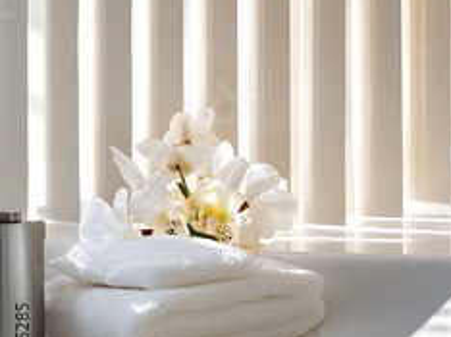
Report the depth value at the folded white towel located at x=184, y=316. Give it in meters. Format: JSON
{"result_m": 1.99}
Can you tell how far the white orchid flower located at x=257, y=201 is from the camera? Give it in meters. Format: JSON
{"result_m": 2.27}
